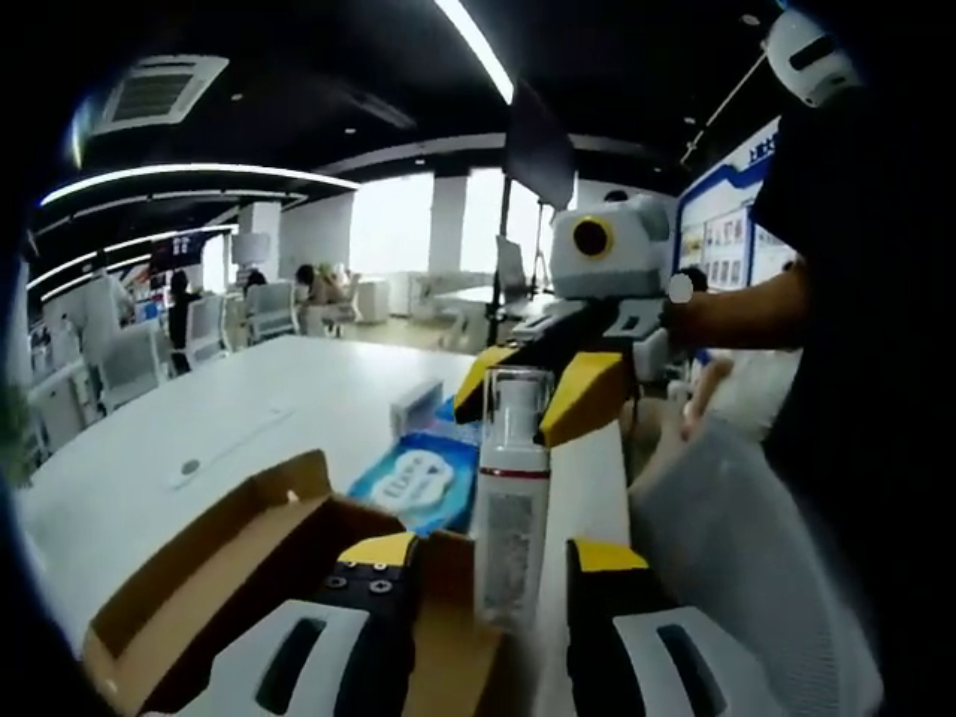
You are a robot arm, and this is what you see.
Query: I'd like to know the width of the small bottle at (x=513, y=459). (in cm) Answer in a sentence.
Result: For the small bottle at (x=513, y=459), the width is 2.5 centimeters.
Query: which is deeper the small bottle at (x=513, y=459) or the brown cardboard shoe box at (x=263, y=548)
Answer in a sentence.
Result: Of the small bottle at (x=513, y=459) and the brown cardboard shoe box at (x=263, y=548), the one sitting further away is the brown cardboard shoe box.
